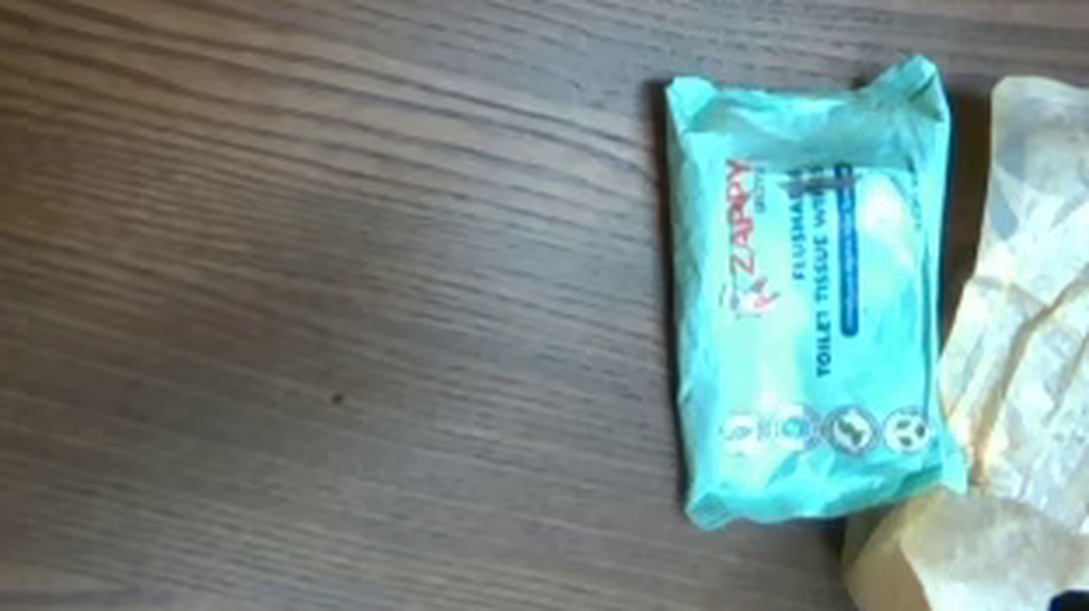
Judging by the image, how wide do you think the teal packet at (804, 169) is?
Looks like 70 mm.
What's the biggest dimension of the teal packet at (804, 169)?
around 119 mm
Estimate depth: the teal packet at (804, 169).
306 mm.
